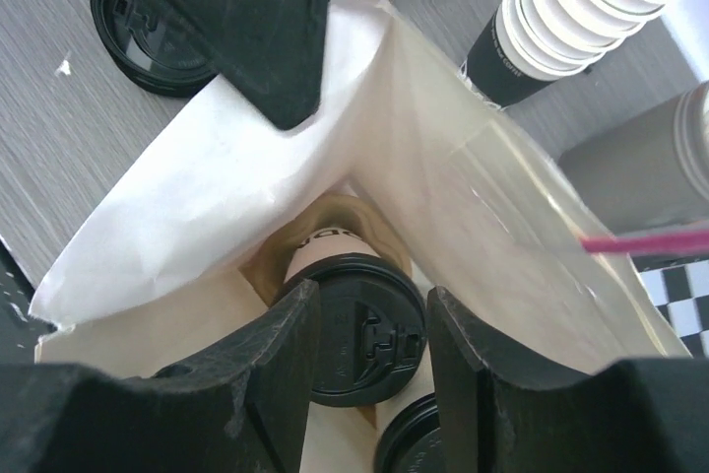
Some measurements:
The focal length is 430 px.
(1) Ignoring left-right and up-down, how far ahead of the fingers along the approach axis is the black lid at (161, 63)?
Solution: Roughly 21.4 centimetres ahead of the tips.
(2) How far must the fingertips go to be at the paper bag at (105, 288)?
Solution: 7.9 centimetres in a straight line.
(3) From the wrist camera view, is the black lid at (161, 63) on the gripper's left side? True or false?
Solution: True.
